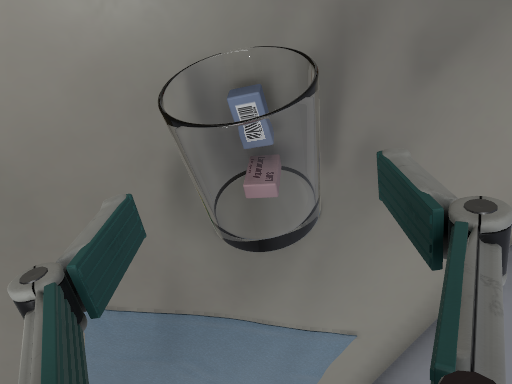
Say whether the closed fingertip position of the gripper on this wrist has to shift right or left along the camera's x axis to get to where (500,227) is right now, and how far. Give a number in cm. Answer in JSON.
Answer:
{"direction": "right", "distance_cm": 6.9}

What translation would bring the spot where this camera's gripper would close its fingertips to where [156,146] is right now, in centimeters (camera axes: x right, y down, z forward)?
(-6.6, -3.6, 8.1)

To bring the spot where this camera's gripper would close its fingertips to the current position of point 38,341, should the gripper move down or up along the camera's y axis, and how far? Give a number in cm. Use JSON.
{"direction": "down", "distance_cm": 3.3}

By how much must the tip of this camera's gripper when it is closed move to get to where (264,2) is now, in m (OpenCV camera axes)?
(0.005, -0.106, 0.028)

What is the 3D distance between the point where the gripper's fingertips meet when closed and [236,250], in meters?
0.155

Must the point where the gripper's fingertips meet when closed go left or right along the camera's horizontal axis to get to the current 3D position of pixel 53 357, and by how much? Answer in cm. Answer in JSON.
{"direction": "left", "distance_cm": 4.8}

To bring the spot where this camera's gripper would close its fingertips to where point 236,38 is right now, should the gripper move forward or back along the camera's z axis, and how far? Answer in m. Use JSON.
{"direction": "forward", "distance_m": 0.039}

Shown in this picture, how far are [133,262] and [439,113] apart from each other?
26.2cm

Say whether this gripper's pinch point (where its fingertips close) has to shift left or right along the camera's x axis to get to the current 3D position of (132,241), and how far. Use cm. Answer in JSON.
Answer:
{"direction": "left", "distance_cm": 5.6}

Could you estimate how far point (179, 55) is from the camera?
8.52 inches

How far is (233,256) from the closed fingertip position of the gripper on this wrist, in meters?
0.162

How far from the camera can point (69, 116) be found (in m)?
0.238

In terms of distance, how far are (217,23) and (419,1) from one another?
109 mm

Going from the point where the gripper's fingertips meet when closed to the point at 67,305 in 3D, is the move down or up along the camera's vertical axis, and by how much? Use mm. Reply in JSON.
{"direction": "down", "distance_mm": 31}

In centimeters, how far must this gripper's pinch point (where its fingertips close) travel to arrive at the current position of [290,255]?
16.5

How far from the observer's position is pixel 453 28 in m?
0.212

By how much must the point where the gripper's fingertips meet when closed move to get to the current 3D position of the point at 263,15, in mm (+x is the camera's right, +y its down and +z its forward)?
(4, -101, 32)

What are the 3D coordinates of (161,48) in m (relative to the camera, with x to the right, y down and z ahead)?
(-0.053, -0.081, 0.213)

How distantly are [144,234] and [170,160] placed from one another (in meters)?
0.086

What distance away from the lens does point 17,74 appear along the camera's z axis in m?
0.220
